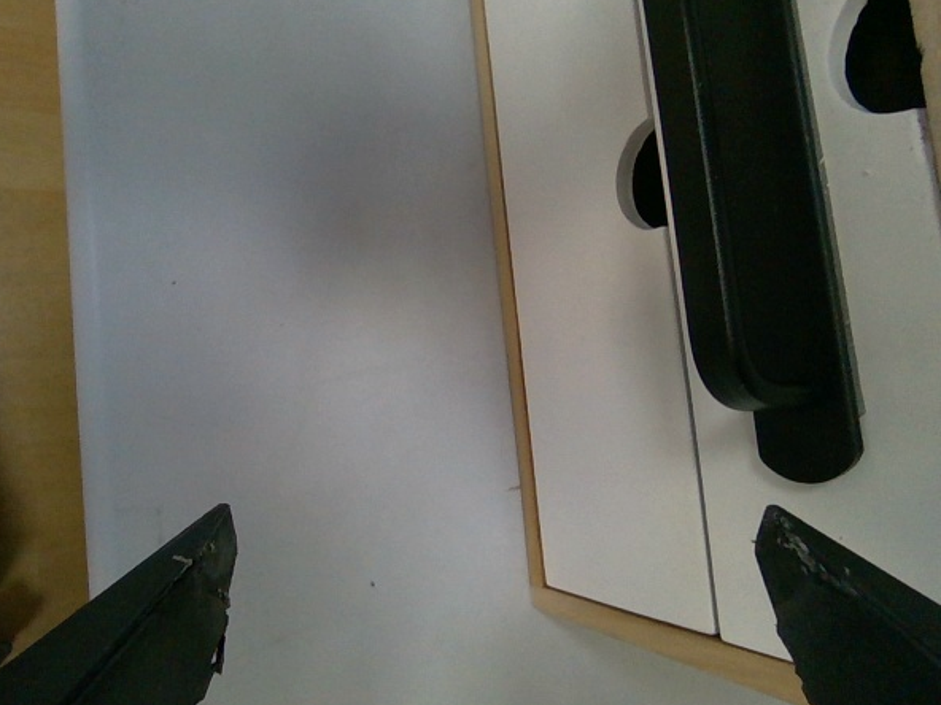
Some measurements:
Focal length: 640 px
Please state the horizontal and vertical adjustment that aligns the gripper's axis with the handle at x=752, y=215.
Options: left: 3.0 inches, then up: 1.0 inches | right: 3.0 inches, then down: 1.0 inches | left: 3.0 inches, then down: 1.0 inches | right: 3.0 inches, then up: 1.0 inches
right: 3.0 inches, then up: 1.0 inches
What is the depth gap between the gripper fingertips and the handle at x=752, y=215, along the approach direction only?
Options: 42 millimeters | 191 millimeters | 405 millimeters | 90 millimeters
90 millimeters
